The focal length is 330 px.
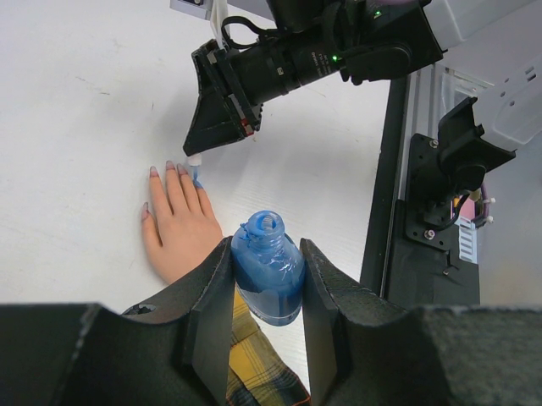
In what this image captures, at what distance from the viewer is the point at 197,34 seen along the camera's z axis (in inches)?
21.95

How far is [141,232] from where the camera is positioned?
39.2 centimetres

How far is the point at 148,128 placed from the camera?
0.46 meters

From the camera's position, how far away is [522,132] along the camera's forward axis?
1.143 feet

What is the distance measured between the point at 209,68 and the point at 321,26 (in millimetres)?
111

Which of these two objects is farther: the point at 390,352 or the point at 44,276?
the point at 44,276

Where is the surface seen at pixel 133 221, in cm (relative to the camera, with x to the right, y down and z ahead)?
(-16.7, 1.6, 39.6)

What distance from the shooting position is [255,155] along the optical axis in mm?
474

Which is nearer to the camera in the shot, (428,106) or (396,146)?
(396,146)

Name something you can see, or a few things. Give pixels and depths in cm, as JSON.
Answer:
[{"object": "uncapped blue polish bottle", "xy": [268, 269], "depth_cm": 11.1}]

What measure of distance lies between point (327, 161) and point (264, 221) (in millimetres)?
393

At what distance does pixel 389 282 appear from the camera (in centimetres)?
42.8

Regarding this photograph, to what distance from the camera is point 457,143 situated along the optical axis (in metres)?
0.39

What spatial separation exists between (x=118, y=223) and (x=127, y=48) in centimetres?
29.6

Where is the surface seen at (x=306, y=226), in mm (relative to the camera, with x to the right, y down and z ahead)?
(45, 24, 441)

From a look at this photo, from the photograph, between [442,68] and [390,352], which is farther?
[442,68]

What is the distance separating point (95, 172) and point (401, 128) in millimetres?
475

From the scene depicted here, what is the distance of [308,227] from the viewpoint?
0.44 m
